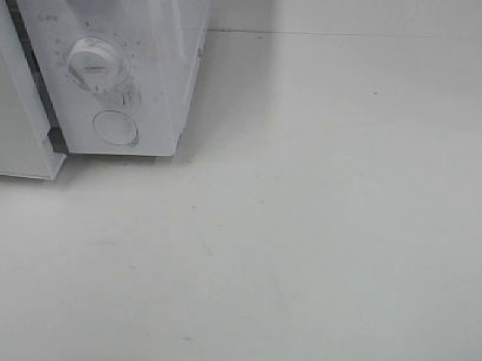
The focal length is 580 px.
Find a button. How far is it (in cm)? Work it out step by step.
Pixel: (115, 128)
Edge pixels: (94, 127), (136, 127)
Apparent size = 136 - 94 = 42 px
Actual size ≈ 3.5 cm
Depth = focal length × actual size / apparent size = 580 × 3.5 / 42 = 48.3 cm
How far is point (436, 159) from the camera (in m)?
0.550
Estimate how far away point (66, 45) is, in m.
0.436
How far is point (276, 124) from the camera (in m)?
0.577
